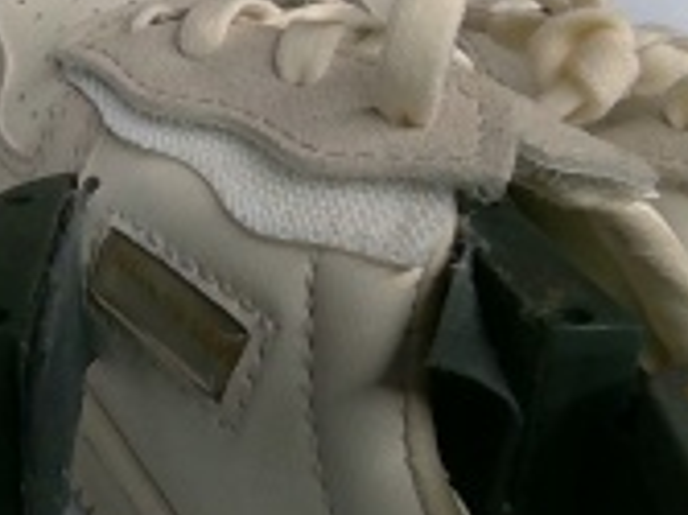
[request] nearer the camera? point (302, 393) or point (224, 43)
[reply] point (302, 393)
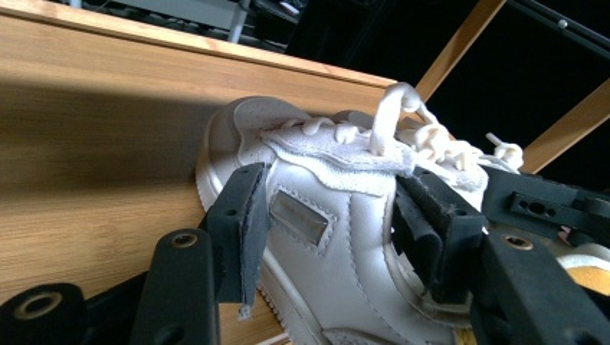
[request] nearer the camera? point (583, 160) or point (425, 256)
[reply] point (425, 256)
